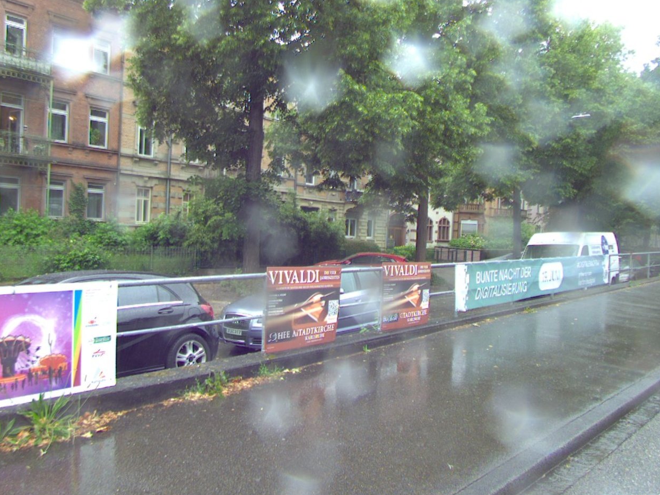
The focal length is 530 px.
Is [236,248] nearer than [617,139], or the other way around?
[236,248]

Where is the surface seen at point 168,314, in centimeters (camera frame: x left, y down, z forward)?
(201, 81, 635)

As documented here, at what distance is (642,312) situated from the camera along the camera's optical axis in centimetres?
1017

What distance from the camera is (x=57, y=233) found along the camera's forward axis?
61.0 feet

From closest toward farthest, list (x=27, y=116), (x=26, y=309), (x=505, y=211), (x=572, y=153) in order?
(x=26, y=309) → (x=27, y=116) → (x=572, y=153) → (x=505, y=211)

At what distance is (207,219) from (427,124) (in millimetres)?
12504

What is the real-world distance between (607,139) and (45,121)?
30378 mm

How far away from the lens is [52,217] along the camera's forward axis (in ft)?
77.8

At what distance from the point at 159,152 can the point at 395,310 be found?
78.7 feet

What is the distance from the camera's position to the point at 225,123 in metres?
16.3

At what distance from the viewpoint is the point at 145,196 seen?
2779 centimetres

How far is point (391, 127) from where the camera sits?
38.6 ft

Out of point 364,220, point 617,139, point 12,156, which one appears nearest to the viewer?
point 12,156

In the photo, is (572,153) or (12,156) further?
(572,153)

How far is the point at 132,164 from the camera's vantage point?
2673cm

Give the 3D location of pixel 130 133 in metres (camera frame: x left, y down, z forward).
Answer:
(10.51, -5.75, 26.46)

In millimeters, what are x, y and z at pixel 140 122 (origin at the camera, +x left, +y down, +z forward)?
(6079, -3853, 16196)

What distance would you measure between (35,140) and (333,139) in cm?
1677

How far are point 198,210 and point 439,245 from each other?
90.9 ft

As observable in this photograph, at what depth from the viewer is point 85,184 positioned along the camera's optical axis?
2468 centimetres

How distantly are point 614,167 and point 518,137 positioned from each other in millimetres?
13173

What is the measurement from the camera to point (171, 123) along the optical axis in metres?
16.1

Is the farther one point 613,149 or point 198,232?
point 613,149
